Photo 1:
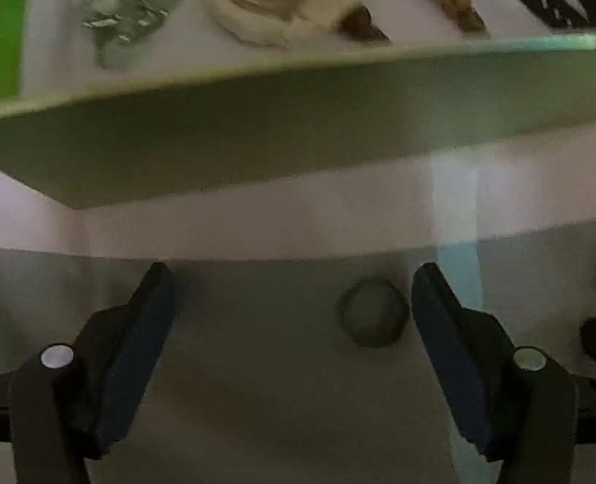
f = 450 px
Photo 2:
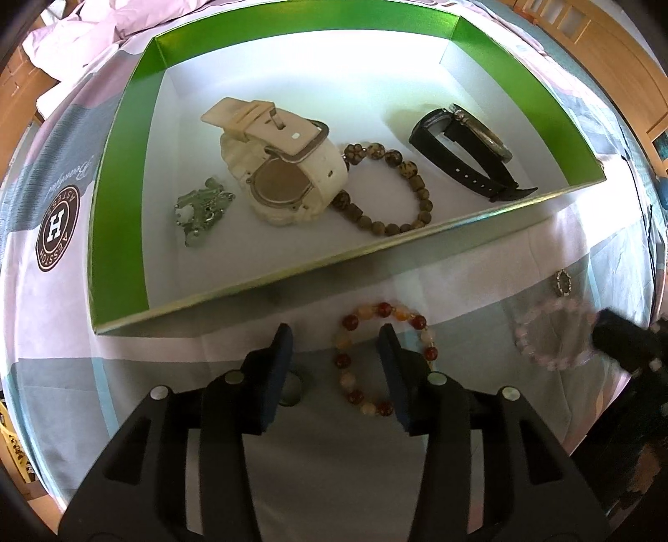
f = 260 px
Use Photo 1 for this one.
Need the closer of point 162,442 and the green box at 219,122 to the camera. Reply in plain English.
That's the green box at 219,122.

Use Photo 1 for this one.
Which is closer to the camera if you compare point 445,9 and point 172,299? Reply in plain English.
That would be point 172,299.

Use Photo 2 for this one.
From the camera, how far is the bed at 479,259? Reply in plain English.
Somewhere near 5.6 inches.

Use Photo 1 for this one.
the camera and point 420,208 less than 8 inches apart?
Yes

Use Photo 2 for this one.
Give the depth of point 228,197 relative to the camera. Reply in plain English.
About 5.3 inches from the camera.

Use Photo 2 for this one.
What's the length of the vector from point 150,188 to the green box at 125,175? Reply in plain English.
About 1.0 inches apart.

